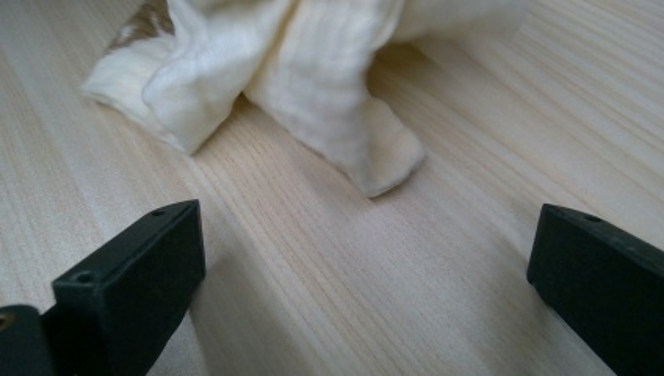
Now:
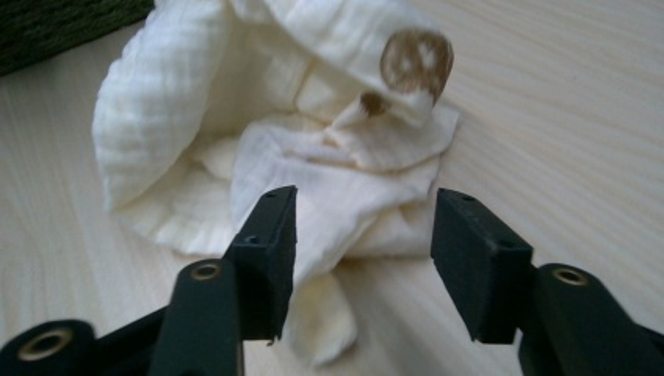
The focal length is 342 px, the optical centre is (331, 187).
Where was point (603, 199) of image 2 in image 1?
out of view
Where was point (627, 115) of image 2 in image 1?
out of view
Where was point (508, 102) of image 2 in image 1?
out of view
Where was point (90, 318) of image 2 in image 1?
[46, 179]
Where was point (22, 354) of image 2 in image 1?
on the gripper
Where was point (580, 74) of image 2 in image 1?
out of view
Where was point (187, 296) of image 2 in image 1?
on the gripper
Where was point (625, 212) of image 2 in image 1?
out of view
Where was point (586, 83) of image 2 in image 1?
out of view
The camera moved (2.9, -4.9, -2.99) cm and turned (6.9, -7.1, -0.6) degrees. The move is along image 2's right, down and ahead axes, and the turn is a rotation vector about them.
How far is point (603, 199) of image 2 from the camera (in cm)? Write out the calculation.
Match in image 1: out of view, so can't triangulate
Depth ≈ 15.8 cm
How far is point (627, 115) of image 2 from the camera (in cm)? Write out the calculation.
Match in image 1: out of view, so can't triangulate
Depth ≈ 18.4 cm
